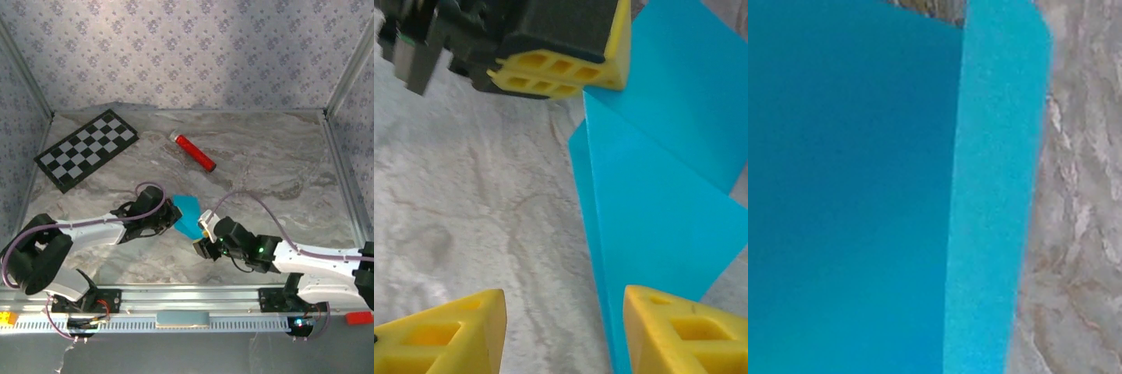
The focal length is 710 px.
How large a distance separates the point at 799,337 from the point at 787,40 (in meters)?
0.048

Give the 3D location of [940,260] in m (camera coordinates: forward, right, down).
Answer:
(0.136, 0.001, 0.014)

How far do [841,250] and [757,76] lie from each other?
0.104 feet

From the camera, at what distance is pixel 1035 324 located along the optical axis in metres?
0.183

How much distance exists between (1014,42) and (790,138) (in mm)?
61

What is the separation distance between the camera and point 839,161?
0.121 m

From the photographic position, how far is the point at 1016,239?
16.6 cm

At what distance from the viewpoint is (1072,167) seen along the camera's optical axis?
185 millimetres

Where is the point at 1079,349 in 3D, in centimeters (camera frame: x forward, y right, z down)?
(20.0, 4.2, 4.7)

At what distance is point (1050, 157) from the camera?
17.8 centimetres

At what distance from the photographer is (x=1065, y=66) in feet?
0.580

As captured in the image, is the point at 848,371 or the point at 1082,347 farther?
the point at 1082,347

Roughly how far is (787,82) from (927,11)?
3.9 centimetres

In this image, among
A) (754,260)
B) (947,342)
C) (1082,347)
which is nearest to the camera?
(754,260)

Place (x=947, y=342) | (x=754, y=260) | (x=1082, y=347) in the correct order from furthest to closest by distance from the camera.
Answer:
(x=1082, y=347) > (x=947, y=342) > (x=754, y=260)

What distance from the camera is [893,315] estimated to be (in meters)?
0.130

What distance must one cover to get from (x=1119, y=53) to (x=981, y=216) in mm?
73

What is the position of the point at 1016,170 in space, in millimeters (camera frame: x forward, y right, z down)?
(161, 18, -3)

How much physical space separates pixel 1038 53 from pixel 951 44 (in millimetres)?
37

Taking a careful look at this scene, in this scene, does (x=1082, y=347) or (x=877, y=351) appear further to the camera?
(x=1082, y=347)

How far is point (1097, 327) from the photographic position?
20.6 centimetres

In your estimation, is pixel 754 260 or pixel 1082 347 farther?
pixel 1082 347

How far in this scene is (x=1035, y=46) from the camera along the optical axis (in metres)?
0.165
